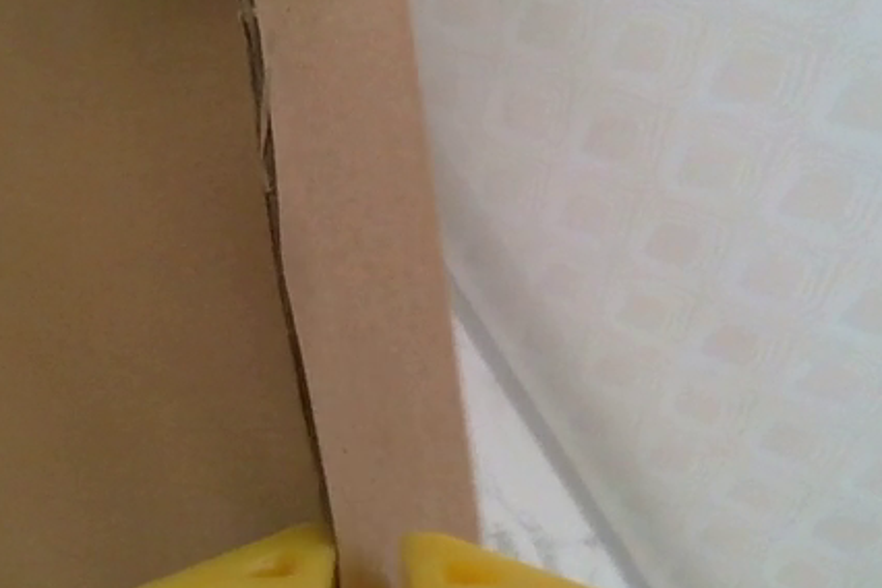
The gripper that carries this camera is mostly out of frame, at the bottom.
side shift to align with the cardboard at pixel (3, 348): left by 7.3 cm
